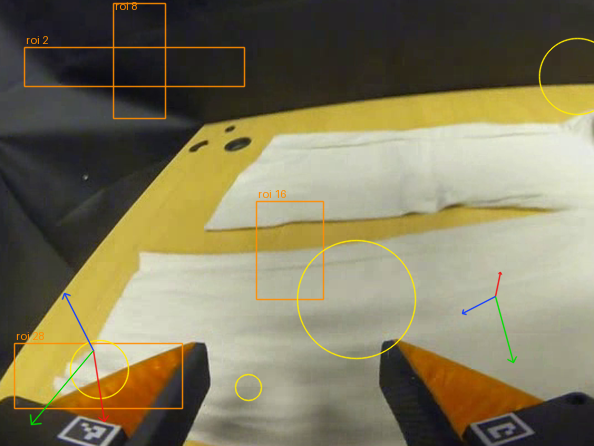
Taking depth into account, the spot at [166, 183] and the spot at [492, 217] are fifty-two centimetres apart.
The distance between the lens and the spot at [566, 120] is forty-five centimetres.
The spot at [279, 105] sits seventy centimetres from the camera.
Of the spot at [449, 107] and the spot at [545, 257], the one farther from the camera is the spot at [449, 107].
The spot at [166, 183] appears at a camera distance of sixty-one centimetres.
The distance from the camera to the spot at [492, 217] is thirty-four centimetres.
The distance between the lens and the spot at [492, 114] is fifty-three centimetres.
